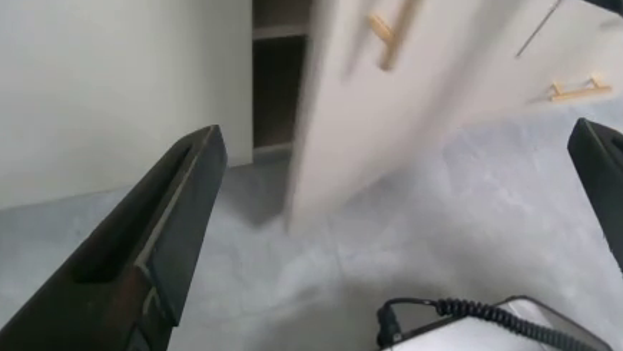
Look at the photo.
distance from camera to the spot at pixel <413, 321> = 61.4 cm.
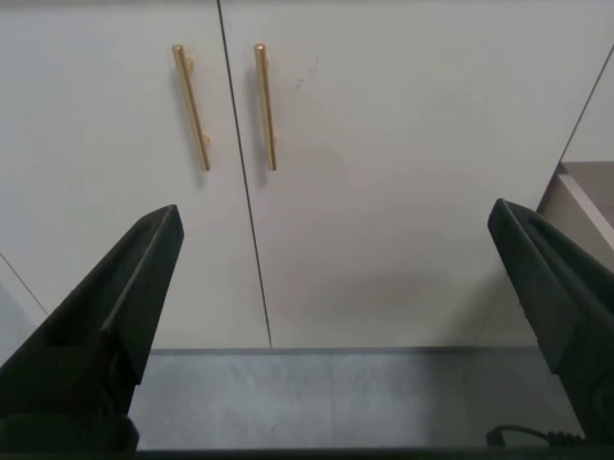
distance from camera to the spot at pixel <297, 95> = 43.8 cm.
